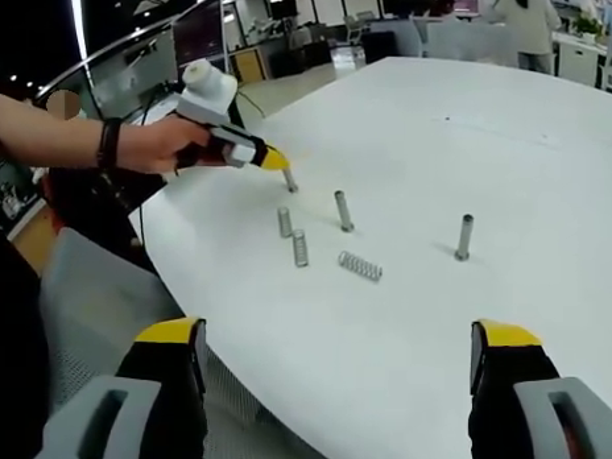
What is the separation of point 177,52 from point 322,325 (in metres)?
0.871

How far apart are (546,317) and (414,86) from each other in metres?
0.711

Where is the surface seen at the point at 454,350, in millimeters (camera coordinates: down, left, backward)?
(111, -128, -206)

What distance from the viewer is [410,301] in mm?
257

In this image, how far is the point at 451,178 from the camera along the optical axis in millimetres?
365

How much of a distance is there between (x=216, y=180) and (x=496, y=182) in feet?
1.681

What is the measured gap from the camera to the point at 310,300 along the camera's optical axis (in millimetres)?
293

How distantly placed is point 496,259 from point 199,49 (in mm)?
776

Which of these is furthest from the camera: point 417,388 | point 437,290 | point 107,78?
point 107,78

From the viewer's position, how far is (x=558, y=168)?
30.6cm

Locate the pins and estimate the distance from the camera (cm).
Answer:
[344, 213], 33.1 cm

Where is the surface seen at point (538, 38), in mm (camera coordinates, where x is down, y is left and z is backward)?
(-1492, -1839, -1230)

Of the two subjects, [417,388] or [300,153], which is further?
[300,153]

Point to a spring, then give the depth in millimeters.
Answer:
(360, 264), 300 millimeters

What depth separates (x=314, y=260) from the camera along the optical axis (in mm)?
331

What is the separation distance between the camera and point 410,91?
0.654 metres

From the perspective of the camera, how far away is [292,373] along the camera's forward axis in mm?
237

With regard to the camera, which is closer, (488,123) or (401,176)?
(401,176)

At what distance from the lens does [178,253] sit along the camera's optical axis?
0.412 m
